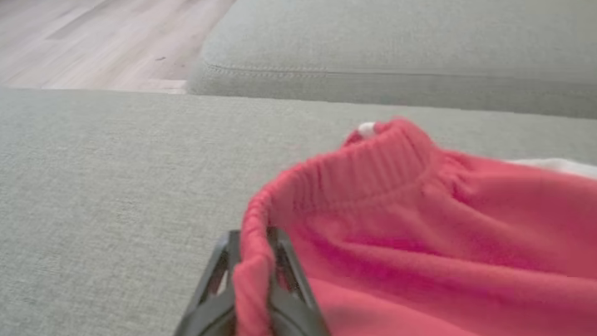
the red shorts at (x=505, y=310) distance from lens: 6 inches
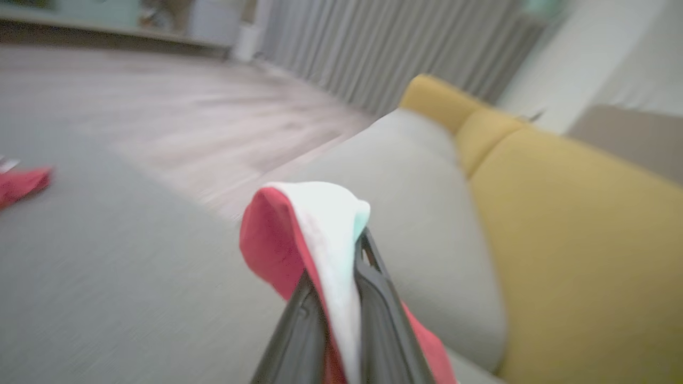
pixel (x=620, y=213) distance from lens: 18 inches
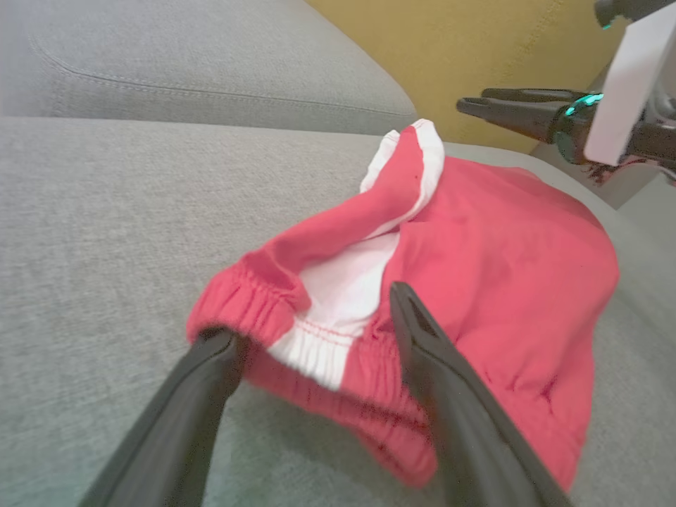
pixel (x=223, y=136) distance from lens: 9 inches
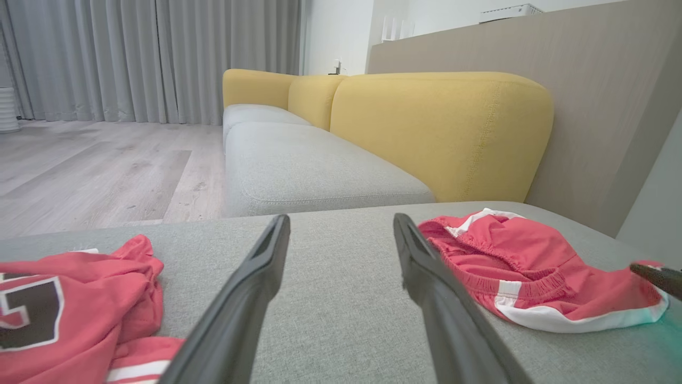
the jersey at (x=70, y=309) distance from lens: 6 inches
